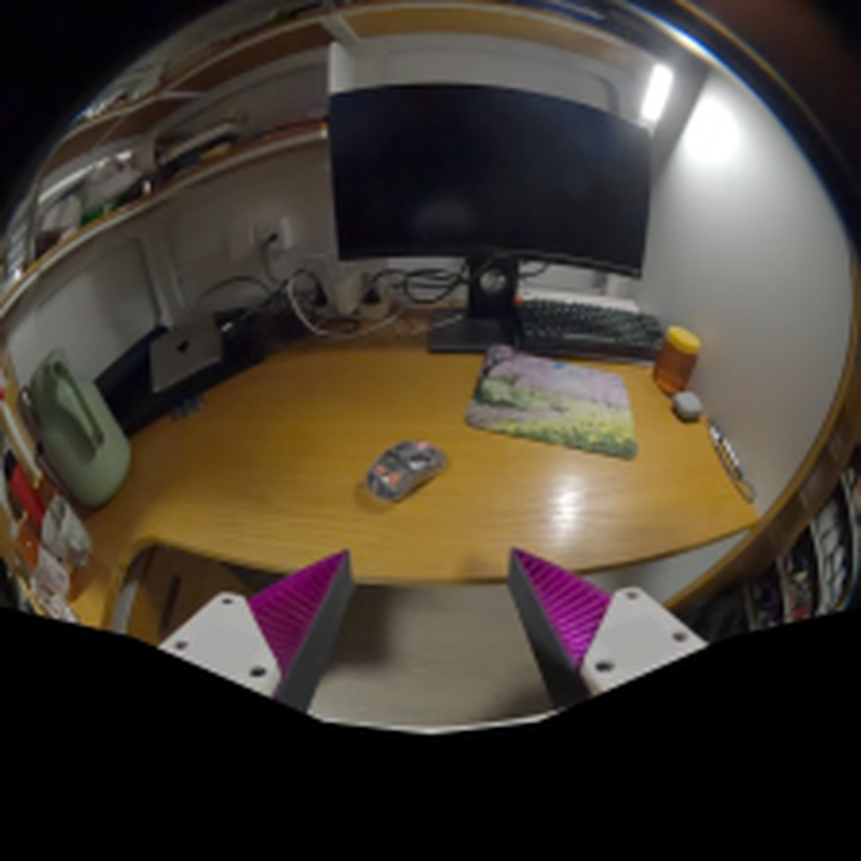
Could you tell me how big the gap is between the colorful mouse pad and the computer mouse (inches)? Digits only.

3.4

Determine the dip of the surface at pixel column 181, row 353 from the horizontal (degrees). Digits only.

6

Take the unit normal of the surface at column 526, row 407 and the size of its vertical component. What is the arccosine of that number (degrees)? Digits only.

1

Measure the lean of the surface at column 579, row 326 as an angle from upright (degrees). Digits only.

75

